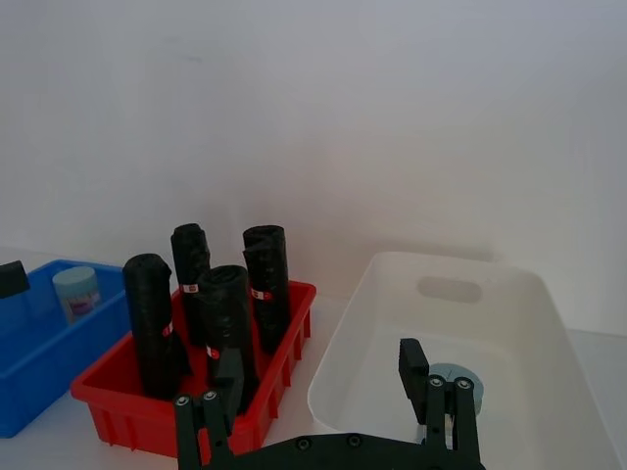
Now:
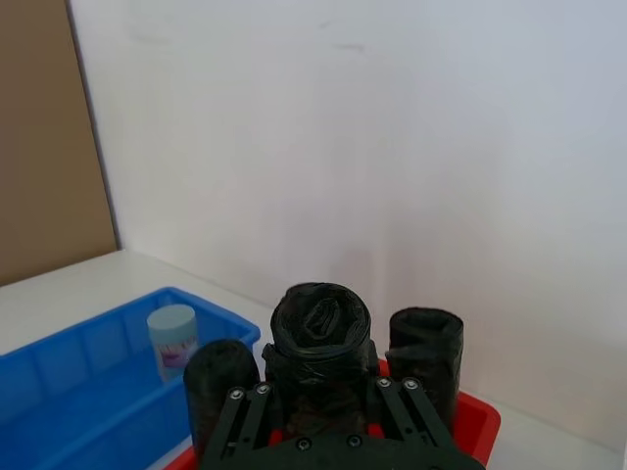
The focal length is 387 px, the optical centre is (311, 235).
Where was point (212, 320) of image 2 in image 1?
[107, 276]
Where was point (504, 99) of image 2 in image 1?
[297, 99]
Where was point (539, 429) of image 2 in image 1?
[345, 303]
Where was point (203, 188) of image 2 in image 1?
[72, 175]
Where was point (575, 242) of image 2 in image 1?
[346, 183]
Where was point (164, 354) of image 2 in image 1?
[72, 305]
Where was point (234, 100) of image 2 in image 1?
[98, 97]
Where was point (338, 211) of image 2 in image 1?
[199, 182]
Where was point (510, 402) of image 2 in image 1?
[329, 292]
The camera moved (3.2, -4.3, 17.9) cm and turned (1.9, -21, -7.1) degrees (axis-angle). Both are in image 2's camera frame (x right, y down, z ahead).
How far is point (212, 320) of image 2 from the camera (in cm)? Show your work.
In image 1: (107, 276)
Lens distortion: small
With the camera's turn undone = (107, 276) rotated by (-1.9, 21, 7.1) degrees = (261, 269)
Shift in y = 269 − 320 = -51 px
Pixels from centre = 269 − 235 = 34 px
Depth = (focal length × move down − pixels from centre × move ahead) ÷ shift = (387 × (-4.3) − 34 × 17.9) ÷ (-51) = (-1664.1 − 608.6) ÷ (-51) = -2272.7 ÷ (-51) = 44.6 cm
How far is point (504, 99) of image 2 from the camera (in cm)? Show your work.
In image 1: (297, 99)
Lens distortion: small
With the camera's turn undone = (297, 99) rotated by (-1.9, 21, 7.1) degrees = (460, 114)
Shift in x = 460 − 504 = -44 px
Pixels from centre = 460 − 311 = 149 px
Depth = (focal length × move right − pixels from centre × move ahead) ÷ shift = (387 × 3.2 − 149 × 17.9) ÷ (-44) = (1238.4 − 2667.1) ÷ (-44) = -1428.7 ÷ (-44) = 32.5 cm
